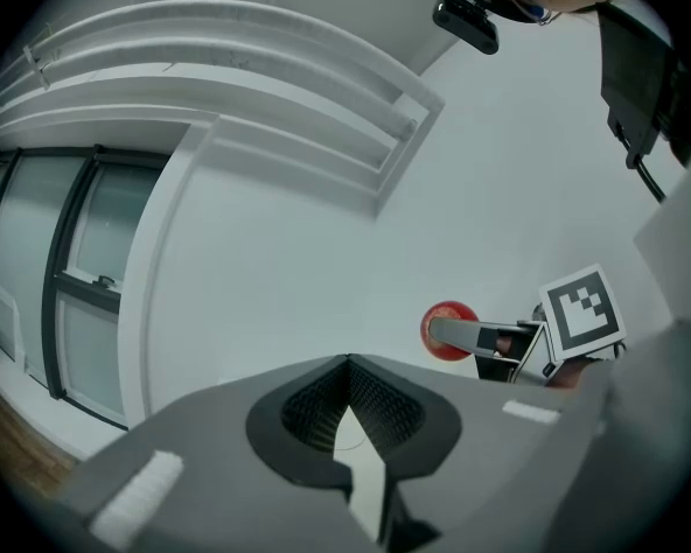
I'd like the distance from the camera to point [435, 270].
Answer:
Roughly 23 inches
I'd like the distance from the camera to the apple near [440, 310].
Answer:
Roughly 8 inches
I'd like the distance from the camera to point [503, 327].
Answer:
Roughly 5 inches
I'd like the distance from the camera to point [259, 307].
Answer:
Roughly 25 inches
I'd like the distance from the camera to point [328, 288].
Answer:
Roughly 30 inches
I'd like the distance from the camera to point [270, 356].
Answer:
Roughly 25 inches
